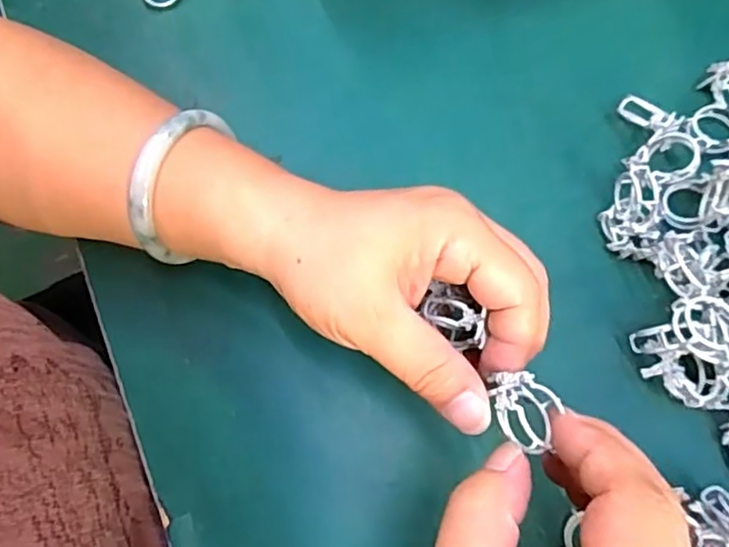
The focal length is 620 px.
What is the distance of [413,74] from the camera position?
0.343 m

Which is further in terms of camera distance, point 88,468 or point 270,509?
point 270,509

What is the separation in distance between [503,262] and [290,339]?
0.382 feet

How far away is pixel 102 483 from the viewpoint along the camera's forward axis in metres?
0.223

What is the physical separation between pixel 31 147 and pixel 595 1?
1.000 feet

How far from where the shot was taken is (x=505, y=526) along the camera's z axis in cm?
19.8

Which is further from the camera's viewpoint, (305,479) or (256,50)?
(256,50)

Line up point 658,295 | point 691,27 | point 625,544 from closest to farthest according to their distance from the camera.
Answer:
1. point 625,544
2. point 658,295
3. point 691,27

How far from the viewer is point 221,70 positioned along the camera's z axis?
0.335 metres

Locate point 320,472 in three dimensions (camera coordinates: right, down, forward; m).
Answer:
(-0.021, 0.090, 0.281)

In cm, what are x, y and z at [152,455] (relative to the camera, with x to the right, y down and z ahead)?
(-9.8, 8.4, 27.6)

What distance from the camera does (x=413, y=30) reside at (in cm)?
34.6

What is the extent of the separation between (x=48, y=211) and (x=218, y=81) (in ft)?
0.399

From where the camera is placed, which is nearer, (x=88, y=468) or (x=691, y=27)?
(x=88, y=468)

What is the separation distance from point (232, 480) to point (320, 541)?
0.047 m

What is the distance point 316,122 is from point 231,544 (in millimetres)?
212

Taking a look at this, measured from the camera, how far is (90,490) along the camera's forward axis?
0.211 meters

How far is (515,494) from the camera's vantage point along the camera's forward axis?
0.668ft

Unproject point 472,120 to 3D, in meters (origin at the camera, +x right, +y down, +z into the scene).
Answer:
(0.057, -0.082, 0.336)

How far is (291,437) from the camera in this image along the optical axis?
0.933ft

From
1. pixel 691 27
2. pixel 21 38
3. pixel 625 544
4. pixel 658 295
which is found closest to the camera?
pixel 625 544

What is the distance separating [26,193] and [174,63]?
12.1cm

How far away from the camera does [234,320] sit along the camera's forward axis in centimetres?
29.4
